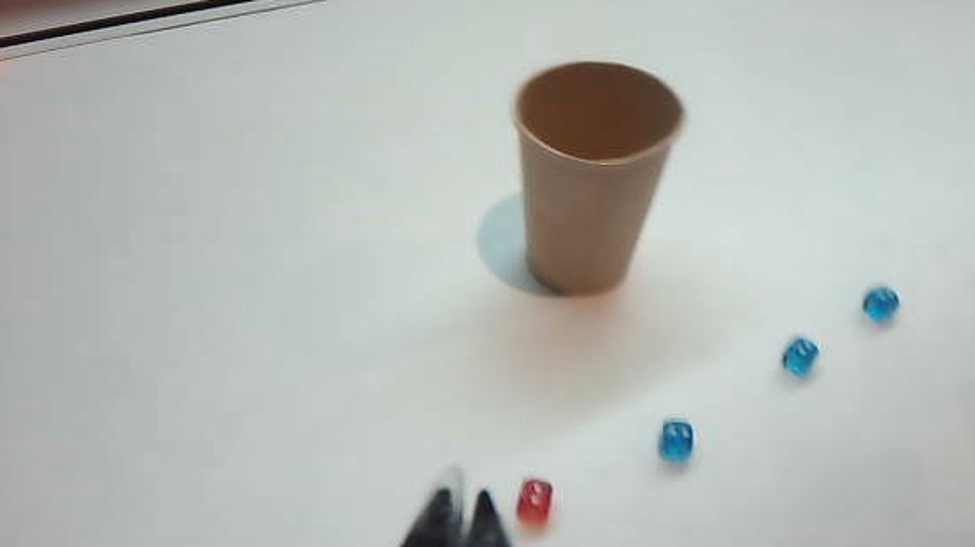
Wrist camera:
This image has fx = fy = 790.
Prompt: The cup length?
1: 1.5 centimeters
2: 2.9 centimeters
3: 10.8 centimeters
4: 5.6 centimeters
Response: 3

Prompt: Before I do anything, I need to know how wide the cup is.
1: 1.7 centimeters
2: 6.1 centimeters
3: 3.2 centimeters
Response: 2

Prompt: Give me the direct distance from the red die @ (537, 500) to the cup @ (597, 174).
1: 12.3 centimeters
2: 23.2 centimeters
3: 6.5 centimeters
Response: 1

